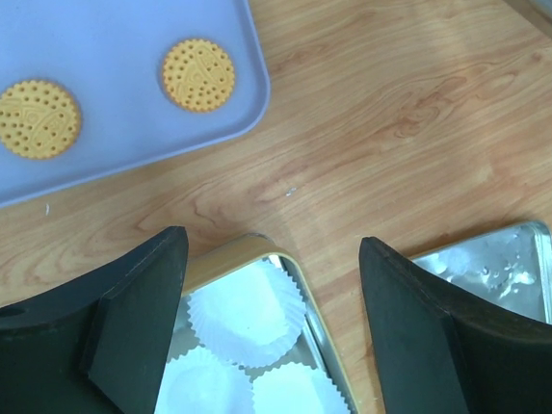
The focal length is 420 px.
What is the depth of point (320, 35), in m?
0.310
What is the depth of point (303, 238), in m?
0.318
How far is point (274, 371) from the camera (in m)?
0.298
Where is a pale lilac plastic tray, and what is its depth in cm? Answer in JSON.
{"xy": [74, 19], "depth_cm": 26.0}
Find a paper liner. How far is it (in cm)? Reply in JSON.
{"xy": [247, 307], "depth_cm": 28.5}
